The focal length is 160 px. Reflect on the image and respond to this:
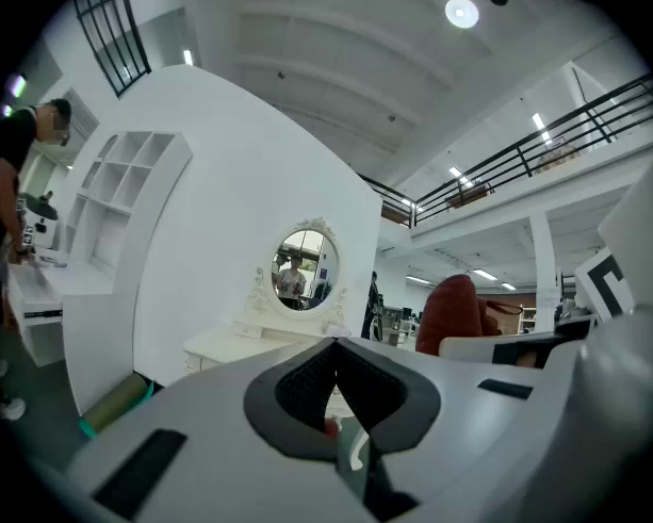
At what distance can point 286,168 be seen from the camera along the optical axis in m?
0.985

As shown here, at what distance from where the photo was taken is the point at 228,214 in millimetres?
845

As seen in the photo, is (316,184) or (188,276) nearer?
(188,276)

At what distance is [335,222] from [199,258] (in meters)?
0.843

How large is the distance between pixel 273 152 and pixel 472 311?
1.284 meters

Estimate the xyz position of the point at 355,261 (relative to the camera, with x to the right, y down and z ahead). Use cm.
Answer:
(19.0, 0.0, 104.9)

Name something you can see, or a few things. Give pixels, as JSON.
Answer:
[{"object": "mirror", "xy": [306, 267]}]

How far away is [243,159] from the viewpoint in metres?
0.901

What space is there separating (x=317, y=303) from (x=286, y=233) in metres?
0.461

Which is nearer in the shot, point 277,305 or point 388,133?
point 277,305

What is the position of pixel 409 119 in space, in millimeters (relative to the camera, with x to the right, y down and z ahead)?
(1587, -2751, 2272)

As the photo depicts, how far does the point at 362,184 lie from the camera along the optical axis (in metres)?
1.180

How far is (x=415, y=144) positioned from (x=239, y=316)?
3.900 metres

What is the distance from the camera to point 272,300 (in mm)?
867

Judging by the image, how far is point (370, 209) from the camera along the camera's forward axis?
117.1cm

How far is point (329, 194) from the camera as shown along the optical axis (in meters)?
1.059

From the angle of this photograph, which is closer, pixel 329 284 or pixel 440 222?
pixel 329 284

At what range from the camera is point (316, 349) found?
0.089 m
